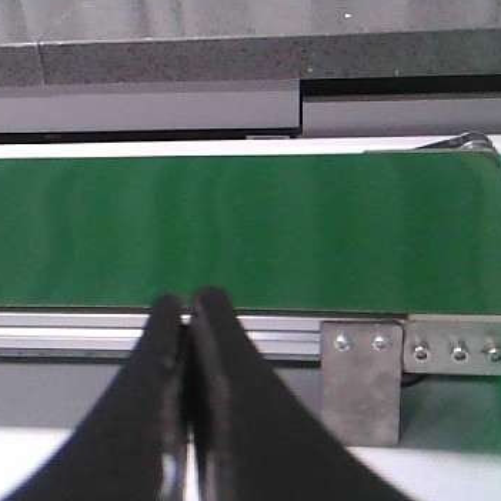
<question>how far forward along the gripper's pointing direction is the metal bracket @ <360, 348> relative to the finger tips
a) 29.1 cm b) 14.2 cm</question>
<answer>b) 14.2 cm</answer>
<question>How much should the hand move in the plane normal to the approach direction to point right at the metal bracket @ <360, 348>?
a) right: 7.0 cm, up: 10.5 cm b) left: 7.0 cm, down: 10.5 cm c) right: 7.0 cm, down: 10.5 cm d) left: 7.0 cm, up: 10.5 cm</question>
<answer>c) right: 7.0 cm, down: 10.5 cm</answer>
